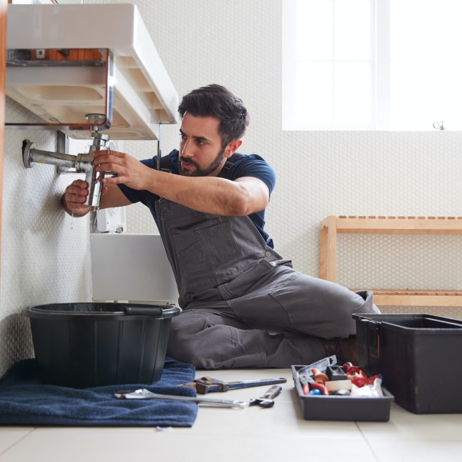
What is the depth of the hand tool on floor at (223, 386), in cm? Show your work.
Endpoints: (185, 383), (283, 383)
Actual size ~ 23.0 cm
Apparent size = 283 - 185 = 98 px
Focal length ~ 530 px
Depth = focal length * actual size / apparent size = 530 * 23.0 / 98 = 124.4 cm
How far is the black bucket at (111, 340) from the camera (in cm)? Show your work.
Endpoints: (24, 311), (179, 311)
Actual size ~ 34.1 cm
Apparent size = 179 - 24 = 155 px
Depth = focal length * actual size / apparent size = 530 * 34.1 / 155 = 116.6 cm
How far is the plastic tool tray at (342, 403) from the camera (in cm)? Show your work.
Endpoints: (295, 392), (392, 396)
Actual size ~ 18.5 cm
Apparent size = sqrt((392 - 295)**2 + (396 - 392)**2) = 97 px
Depth = focal length * actual size / apparent size = 530 * 18.5 / 97 = 101.1 cm
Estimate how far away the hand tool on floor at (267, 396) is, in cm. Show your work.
Endpoints: (249, 406), (280, 385)
Actual size ~ 8.0 cm
Apparent size = sqrt((280 - 249)**2 + (406 - 385)**2) = 37 px
Depth = focal length * actual size / apparent size = 530 * 8.0 / 37 = 114.6 cm
